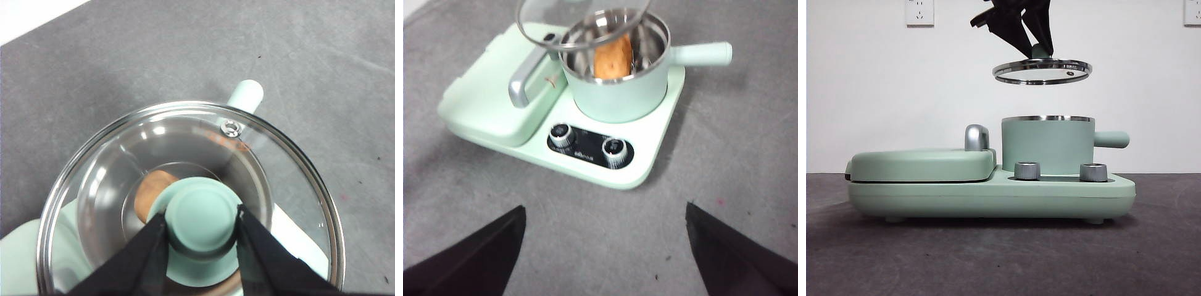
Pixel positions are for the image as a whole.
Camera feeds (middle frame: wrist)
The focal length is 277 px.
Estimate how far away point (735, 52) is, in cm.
54.5
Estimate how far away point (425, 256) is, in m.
0.405
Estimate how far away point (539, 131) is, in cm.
43.2
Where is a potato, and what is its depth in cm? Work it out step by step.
Location: (612, 58)
Edges: (594, 56), (631, 56)
Size in the image = 631 - 594 = 37 px
True size ~ 5.4 cm
Distance from the camera = focal length * true size / size in the image = 277 * 5.4 / 37 = 40.4 cm
